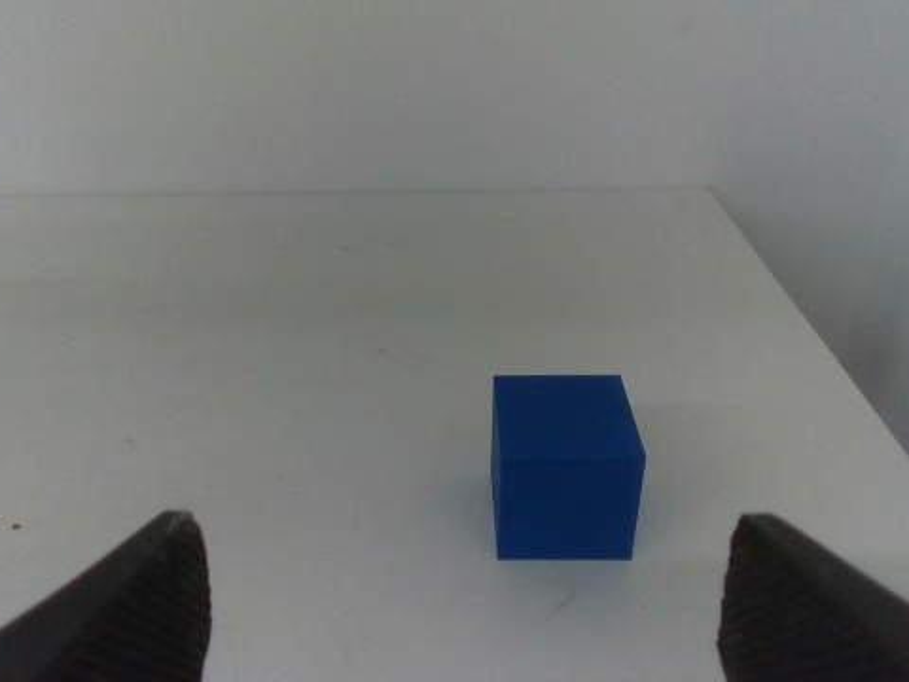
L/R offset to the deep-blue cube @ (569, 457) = 1.7 inches to the right
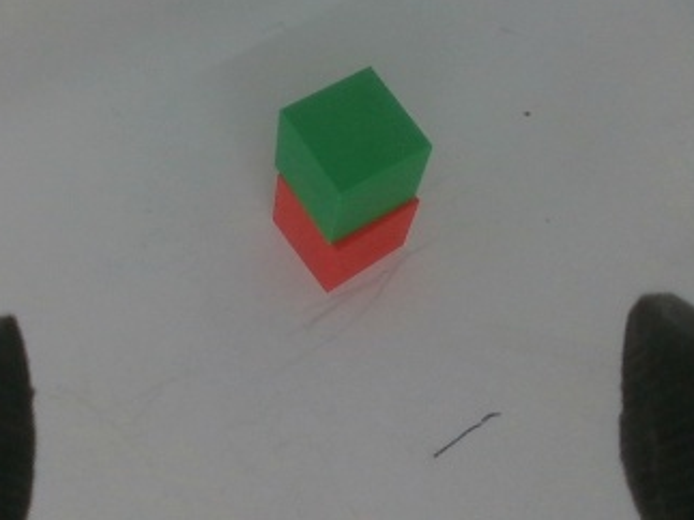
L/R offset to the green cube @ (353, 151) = 0.7 inches to the right
